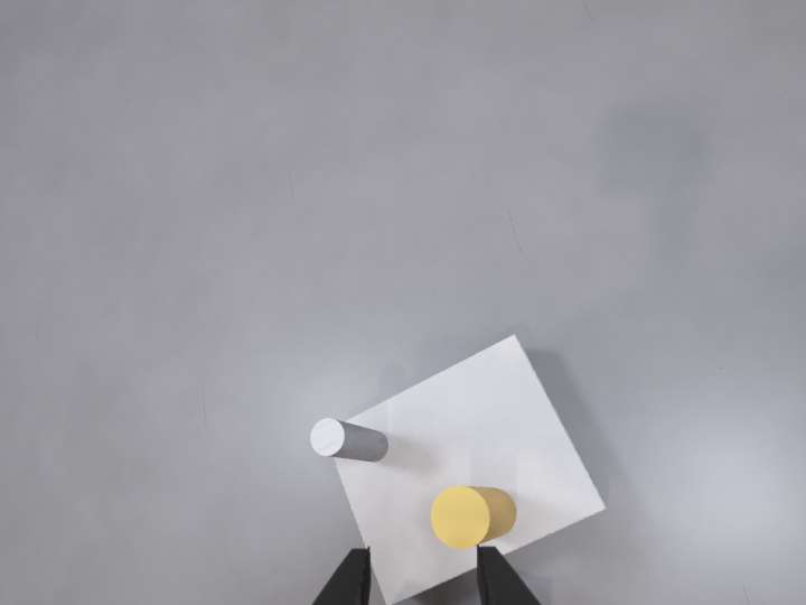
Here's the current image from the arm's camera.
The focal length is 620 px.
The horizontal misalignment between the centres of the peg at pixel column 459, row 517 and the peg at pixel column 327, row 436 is 7 cm.
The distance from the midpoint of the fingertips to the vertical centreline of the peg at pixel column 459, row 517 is 1 cm.
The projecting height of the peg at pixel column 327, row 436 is 5 cm.
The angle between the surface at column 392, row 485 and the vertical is 90°.
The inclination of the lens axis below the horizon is 65°.
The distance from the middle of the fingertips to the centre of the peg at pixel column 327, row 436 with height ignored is 7 cm.
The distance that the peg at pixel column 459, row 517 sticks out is 7 cm.
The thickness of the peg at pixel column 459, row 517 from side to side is 2 cm.
